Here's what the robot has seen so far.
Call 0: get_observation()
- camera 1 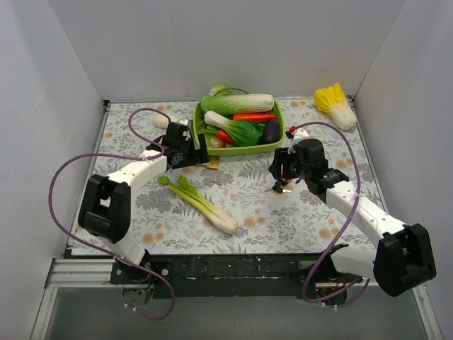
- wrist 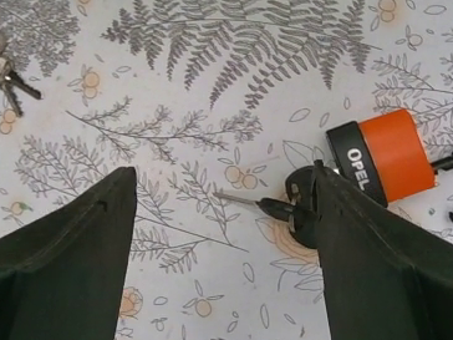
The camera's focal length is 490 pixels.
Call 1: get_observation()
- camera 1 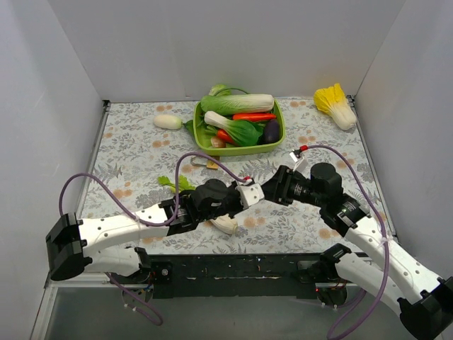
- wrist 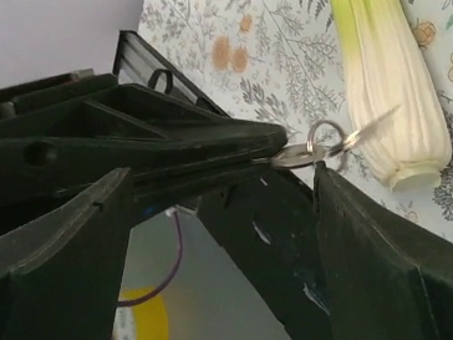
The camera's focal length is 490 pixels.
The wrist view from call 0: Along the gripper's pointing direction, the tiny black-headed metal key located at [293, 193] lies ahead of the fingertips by 50 mm.
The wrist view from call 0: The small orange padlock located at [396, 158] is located 119 mm from the end effector's fingertips.
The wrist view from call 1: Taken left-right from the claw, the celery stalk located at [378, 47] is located 99 mm right.
